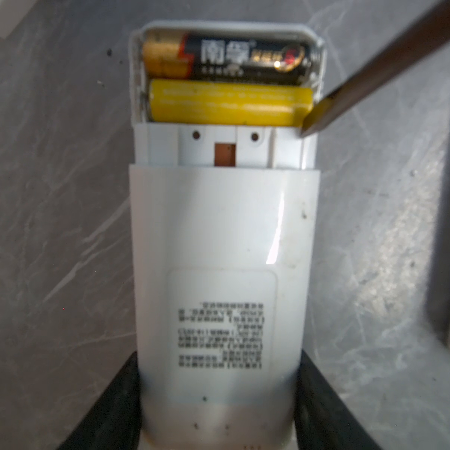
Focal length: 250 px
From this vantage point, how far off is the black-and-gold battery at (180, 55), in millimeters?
About 65 mm.
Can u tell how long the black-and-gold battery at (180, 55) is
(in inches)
About 1.8 in.
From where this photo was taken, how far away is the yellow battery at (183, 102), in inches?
About 2.6 in.
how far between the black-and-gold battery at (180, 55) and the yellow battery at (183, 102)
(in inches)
About 0.4 in.
